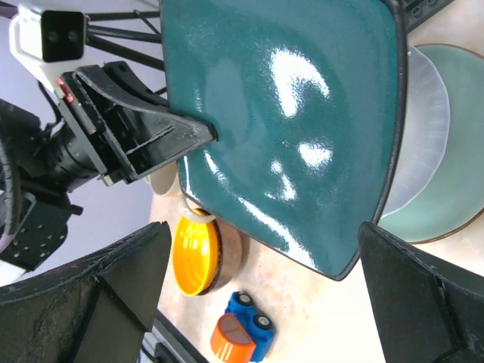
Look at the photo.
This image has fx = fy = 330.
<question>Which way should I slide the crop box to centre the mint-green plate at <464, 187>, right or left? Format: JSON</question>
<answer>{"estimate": "right"}</answer>
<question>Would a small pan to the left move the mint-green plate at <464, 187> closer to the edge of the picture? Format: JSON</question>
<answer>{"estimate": "yes"}</answer>
